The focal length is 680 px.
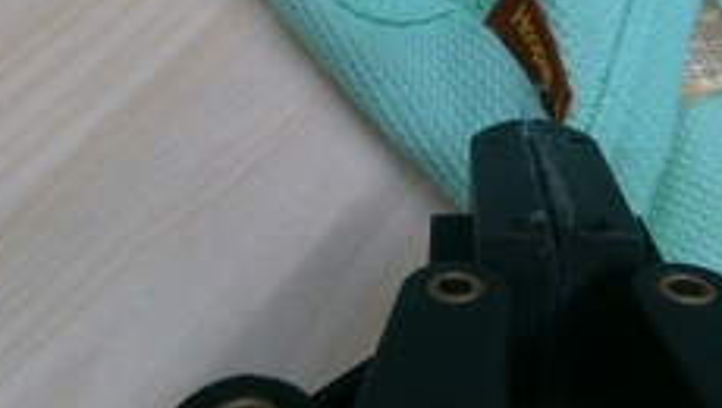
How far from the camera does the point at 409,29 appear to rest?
0.448ft

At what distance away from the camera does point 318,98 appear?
0.489 feet

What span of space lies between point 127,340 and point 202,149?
0.04m

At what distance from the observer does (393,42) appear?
0.14m

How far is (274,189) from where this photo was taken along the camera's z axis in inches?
5.67

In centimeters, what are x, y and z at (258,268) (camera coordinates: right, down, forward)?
(-1.9, 1.2, 13.9)

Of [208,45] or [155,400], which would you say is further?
[208,45]

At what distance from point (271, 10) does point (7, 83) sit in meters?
0.06

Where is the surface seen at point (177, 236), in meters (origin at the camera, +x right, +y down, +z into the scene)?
(-0.035, 0.006, 0.142)

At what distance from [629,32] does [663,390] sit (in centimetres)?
8.4

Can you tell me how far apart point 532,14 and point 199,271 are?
0.266ft

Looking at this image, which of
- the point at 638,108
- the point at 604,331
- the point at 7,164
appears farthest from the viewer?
the point at 7,164

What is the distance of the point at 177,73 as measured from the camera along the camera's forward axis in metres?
0.15

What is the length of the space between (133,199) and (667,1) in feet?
0.38

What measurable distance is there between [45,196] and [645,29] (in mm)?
124

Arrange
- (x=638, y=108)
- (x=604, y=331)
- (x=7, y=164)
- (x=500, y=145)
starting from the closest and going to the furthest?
(x=604, y=331) → (x=500, y=145) → (x=638, y=108) → (x=7, y=164)

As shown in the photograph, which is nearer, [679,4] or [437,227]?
[437,227]

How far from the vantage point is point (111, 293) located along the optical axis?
0.460 feet

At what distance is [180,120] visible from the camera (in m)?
0.15

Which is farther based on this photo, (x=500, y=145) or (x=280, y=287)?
(x=280, y=287)

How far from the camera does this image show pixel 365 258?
13.8 centimetres

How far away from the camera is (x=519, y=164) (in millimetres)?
92

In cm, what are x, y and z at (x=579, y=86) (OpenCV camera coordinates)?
(4.0, -2.1, 11.9)
